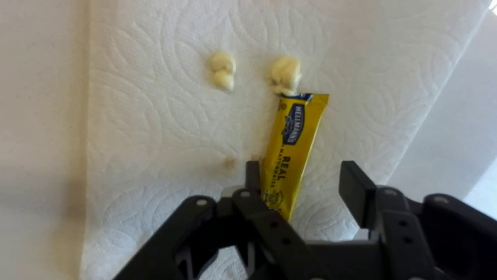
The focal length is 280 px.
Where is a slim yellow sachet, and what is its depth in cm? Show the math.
Position in the image: (289, 155)
Edge pixels: (267, 144), (308, 157)
Size in the image = sqrt((308 - 267)^2 + (157 - 144)^2) = 43 px
Actual size ≈ 2.4 cm
Depth = focal length * actual size / size in the image = 280 * 2.4 / 43 = 15.6 cm
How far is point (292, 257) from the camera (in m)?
0.079
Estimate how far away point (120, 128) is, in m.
0.142
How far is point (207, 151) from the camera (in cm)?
15.8
